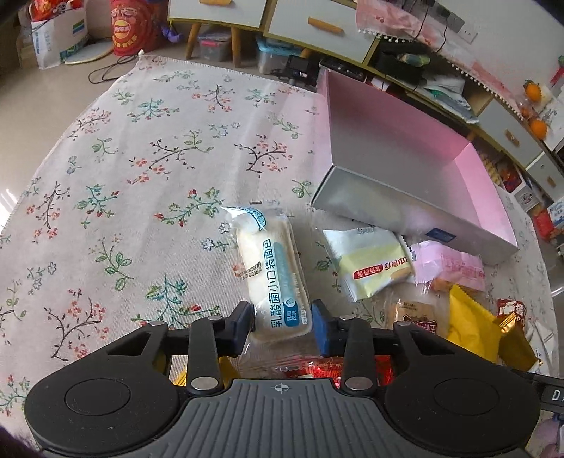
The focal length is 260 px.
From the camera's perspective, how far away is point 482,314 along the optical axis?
15.8 cm

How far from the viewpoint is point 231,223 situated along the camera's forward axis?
0.190 m

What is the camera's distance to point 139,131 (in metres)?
0.213

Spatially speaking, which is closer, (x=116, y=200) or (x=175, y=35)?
(x=116, y=200)

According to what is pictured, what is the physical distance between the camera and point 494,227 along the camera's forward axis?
0.250 metres

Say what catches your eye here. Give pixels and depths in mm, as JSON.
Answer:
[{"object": "pink-lined silver box", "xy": [405, 155], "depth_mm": 294}, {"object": "floral cloth", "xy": [140, 175], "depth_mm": 190}, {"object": "pale yellow pack", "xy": [370, 262], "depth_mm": 188}]

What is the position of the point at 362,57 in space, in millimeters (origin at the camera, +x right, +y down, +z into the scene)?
(283, -664, 740)

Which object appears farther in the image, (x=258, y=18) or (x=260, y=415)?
(x=258, y=18)

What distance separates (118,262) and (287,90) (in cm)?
28.2

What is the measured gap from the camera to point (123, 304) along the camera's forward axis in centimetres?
14.4

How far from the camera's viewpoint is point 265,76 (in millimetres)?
886

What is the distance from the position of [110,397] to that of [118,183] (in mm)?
187

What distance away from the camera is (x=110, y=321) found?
0.449ft

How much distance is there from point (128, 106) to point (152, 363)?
0.278 meters

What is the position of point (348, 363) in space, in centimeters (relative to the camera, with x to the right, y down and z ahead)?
(1.9, 3.5, 7.0)

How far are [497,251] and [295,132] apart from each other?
25.7cm

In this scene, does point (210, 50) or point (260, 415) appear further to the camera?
point (210, 50)

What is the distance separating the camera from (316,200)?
0.198m
